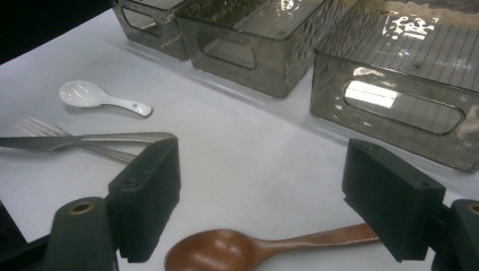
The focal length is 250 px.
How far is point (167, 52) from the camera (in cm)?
37.3
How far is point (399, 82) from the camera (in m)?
0.182
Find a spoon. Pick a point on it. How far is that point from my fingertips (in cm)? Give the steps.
Where the fingertips would meet: at (258, 150), depth ≈ 11.2 cm
Spoon: at (226, 251), depth ≈ 17.3 cm
Ahead = object depth − fingertip depth = 17.3 − 11.2 = 6.1 cm
Right of the fingertips ≈ -1.8 cm
Down from the fingertips ≈ 7.5 cm
Total distance = √(ahead² + right² + down²) = √(6.1² + (-1.8)² + 7.5²) = 9.8 cm
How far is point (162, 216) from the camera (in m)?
0.081
